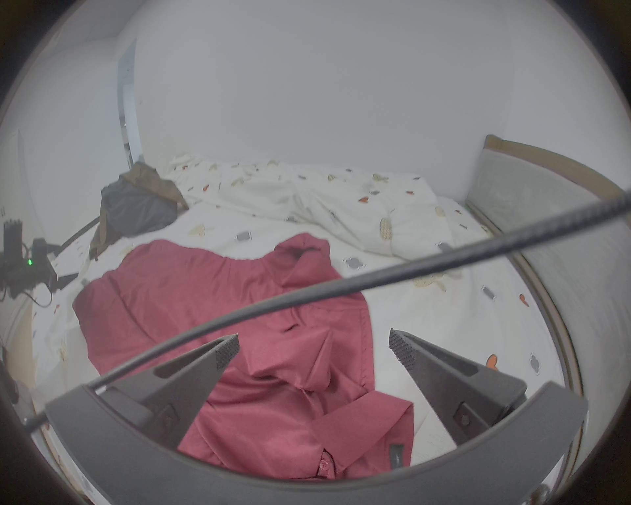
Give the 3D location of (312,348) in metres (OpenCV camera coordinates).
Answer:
(-0.003, 0.090, 0.147)

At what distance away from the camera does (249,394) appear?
0.495ft

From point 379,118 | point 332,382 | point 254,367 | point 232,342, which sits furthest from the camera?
point 379,118

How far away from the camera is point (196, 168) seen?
2.810 ft

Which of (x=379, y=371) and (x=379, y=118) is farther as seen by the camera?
(x=379, y=118)

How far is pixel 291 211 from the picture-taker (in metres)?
0.491

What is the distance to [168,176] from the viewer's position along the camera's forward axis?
0.858m

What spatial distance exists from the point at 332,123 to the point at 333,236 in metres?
0.704

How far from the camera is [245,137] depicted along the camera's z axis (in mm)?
903

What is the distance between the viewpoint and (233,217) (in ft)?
1.699

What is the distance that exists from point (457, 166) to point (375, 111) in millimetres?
531

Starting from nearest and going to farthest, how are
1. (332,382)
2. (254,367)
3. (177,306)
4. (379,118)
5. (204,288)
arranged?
(254,367)
(332,382)
(177,306)
(204,288)
(379,118)

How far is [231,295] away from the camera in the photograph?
0.273 meters

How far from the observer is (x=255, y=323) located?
9.19 inches

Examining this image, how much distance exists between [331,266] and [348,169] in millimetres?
685

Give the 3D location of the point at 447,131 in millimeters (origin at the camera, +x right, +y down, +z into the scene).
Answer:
(673, -616, 611)

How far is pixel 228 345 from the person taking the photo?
80 millimetres

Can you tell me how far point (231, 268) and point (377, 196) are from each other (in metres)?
0.534

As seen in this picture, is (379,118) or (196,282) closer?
(196,282)

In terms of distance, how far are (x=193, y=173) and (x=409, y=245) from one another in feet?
3.834

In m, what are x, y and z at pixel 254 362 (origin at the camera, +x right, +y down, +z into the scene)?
(-0.058, 0.105, 0.141)

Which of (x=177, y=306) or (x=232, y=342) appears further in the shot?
(x=177, y=306)

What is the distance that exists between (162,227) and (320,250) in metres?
0.578
